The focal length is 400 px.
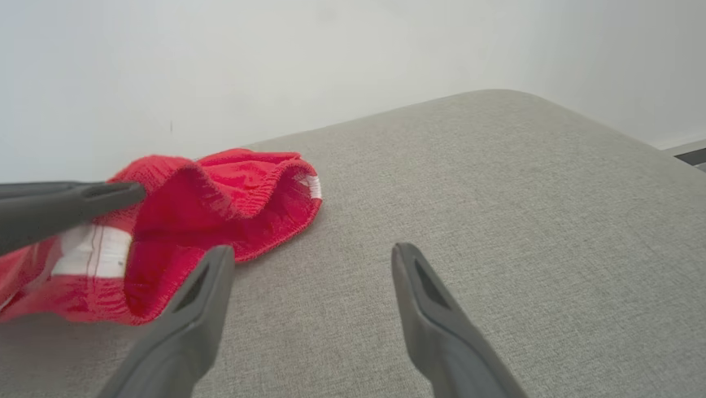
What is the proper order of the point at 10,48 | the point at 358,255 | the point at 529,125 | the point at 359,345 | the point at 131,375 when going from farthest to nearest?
1. the point at 10,48
2. the point at 529,125
3. the point at 358,255
4. the point at 359,345
5. the point at 131,375

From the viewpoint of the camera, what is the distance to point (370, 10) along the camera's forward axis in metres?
0.625

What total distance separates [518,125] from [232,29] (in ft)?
1.386

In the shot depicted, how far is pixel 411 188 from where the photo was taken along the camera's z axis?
0.341 metres

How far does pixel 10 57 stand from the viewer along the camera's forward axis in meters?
0.526

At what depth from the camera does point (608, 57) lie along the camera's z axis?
77.0 centimetres

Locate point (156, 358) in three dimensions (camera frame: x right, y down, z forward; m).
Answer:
(-0.037, 0.030, 0.071)

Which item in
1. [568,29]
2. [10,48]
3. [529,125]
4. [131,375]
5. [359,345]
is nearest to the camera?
[131,375]

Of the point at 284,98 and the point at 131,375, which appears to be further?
the point at 284,98

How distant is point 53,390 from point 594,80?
91.9 cm

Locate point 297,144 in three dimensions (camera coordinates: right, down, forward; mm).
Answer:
(-64, -62, 458)

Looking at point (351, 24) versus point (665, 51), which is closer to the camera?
point (351, 24)

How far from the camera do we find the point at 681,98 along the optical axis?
2.828 feet

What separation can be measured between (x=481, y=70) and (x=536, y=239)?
51.6cm

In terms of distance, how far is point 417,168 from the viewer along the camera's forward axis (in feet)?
1.205

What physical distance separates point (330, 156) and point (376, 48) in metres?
0.320

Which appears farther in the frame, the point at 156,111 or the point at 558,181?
the point at 156,111

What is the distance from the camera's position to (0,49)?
51.9 cm

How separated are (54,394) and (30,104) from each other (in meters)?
0.533

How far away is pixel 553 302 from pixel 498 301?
30mm

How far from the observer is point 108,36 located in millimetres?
548

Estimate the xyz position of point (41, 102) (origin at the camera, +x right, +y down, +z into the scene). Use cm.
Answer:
(-46.7, -14.5, 56.3)

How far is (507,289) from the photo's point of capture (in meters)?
0.245
